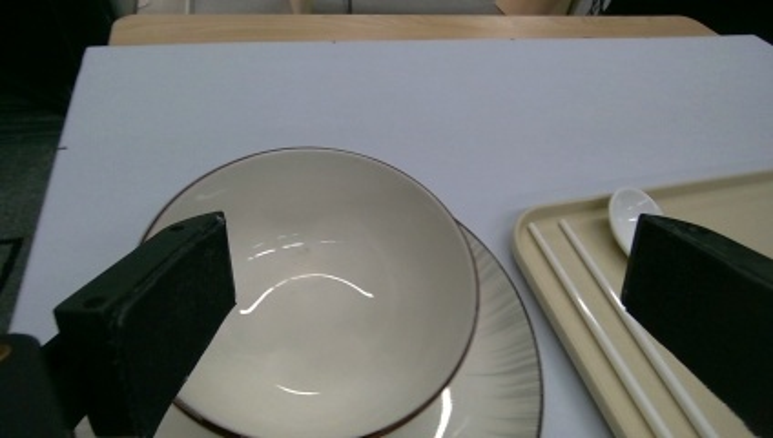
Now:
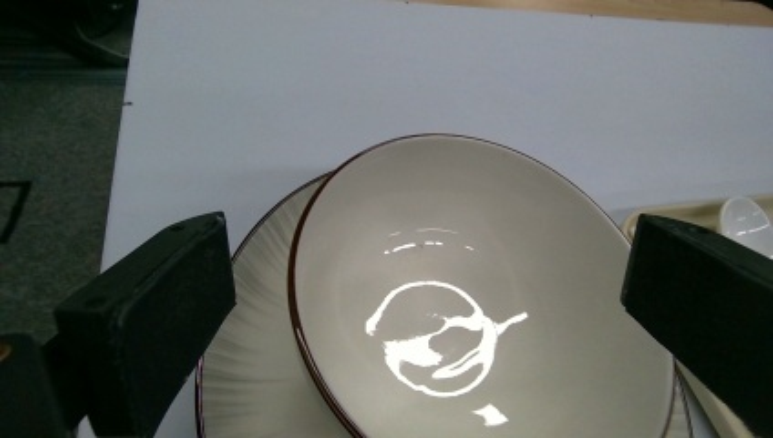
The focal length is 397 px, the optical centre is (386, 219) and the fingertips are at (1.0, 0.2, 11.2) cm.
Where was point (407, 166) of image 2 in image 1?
[273, 179]
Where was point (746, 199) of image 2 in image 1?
[634, 190]
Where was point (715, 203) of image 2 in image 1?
[608, 196]
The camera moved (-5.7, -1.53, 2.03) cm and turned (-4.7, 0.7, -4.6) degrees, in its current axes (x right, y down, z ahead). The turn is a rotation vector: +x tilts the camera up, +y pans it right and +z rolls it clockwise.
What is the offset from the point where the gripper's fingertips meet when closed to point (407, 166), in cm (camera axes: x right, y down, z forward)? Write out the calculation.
Same point in image 1: (273, 179)
Lens distortion: small
Corrected for the turn = (273, 179) rotated by (4.7, -0.7, 4.6) degrees = (271, 136)
Parallax in x = 271 − 407 = -136 px
Pixels from centre = 271 − 386 = -115 px
Depth = (focal length × move right − pixels from centre × move ahead) ÷ parallax = (397 × (-5.7) − (-115) × 2.03) ÷ (-136) = (-2262.9 − (-233.45)) ÷ (-136) = -2029.45 ÷ (-136) = 14.9 cm
Right of the camera = (x − centre x) × depth ÷ focal length = (407 − 386) × 14.9 ÷ 397 = 0.8 cm
Down from the camera = (y − centre y) × depth ÷ focal length = (166 − 219) × 14.9 ÷ 397 = -2.0 cm
From the fingertips = (right, down, depth) − fingertips = (0.8, -2.0, 14.9) − (1.0, 0.2, 11.2) = (-0.2, -2.2, 3.7) cm
Between the fingers? no
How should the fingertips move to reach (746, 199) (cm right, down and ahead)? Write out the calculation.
Same point in image 1: (634, 190)
Lens distortion: small
Corrected for the turn = (634, 190) rotated by (4.7, -0.7, 4.6) degrees = (632, 177)
Parallax in x = 632 − 746 = -114 px
Pixels from centre = 632 − 386 = 246 px
Depth = (focal length × move right − pixels from centre × move ahead) ÷ parallax = (397 × (-5.7) − 246 × 2.03) ÷ (-114) = (-2262.9 − 499.38) ÷ (-114) = -2762.28 ÷ (-114) = 24.2 cm
Right of the camera ≈ 22.2 cm
Down from the camera ≈ -1.2 cm
From the fingertips = (right, down, depth) − fingertips = (22.2, -1.2, 24.2) − (1.0, 0.2, 11.2) = (21.2, -1.4, 13.0) cm
Between the fingers? no
